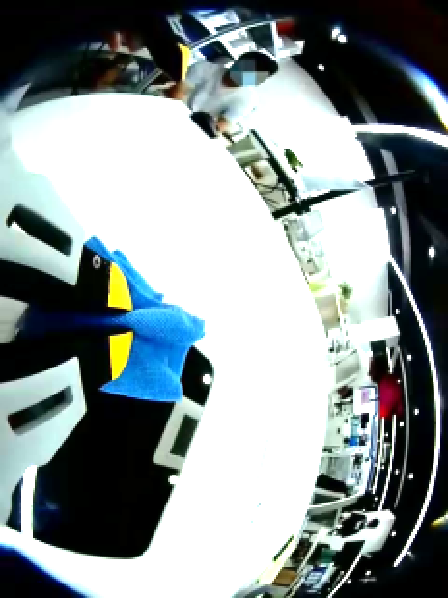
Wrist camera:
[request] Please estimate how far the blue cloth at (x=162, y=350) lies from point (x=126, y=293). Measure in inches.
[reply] 1.8
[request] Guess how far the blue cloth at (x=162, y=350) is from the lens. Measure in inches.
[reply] 4.9
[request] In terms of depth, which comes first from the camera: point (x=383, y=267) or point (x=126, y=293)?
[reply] point (x=126, y=293)
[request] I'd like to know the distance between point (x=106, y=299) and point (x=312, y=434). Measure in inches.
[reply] 25.7
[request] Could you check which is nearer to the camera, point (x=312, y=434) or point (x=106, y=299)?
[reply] point (x=106, y=299)
